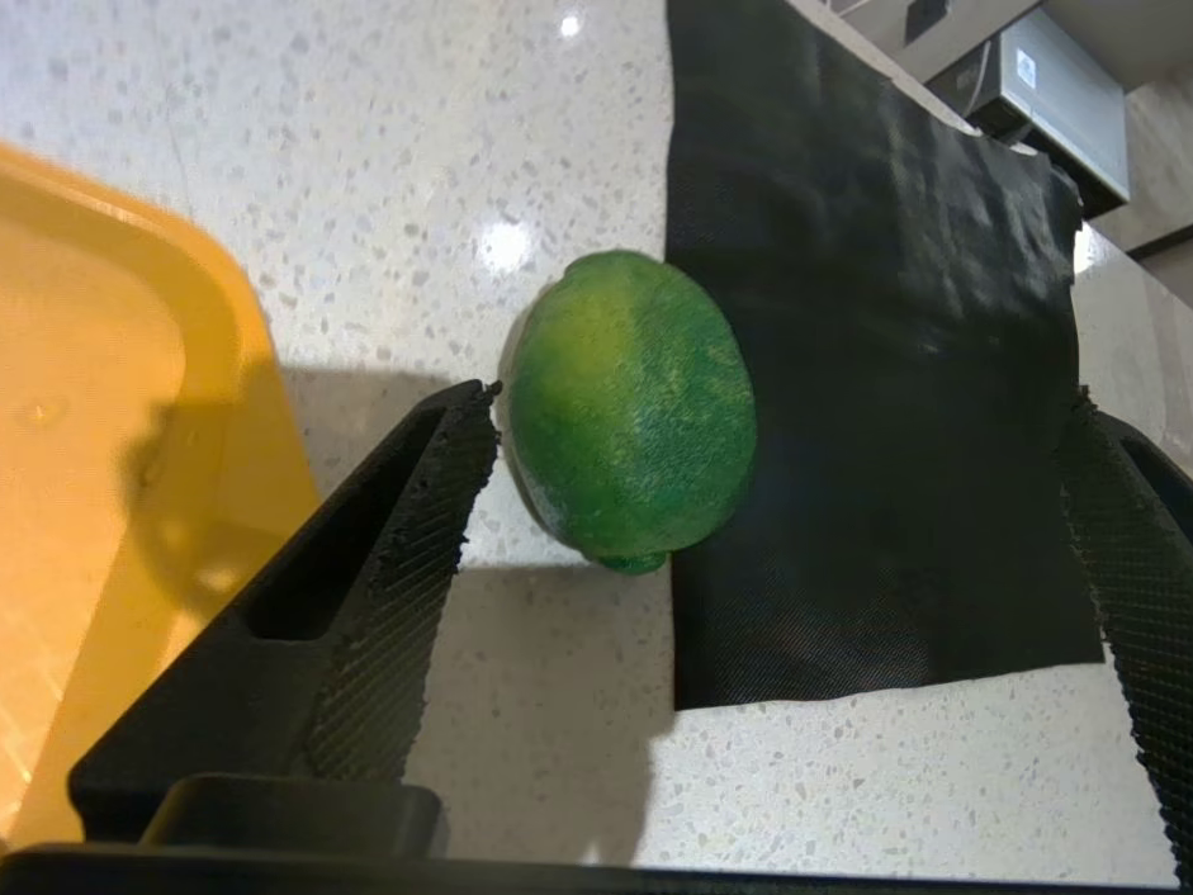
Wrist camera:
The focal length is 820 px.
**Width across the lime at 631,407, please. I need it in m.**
0.080

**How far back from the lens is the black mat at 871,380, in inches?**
13.4

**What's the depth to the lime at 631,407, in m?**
0.203

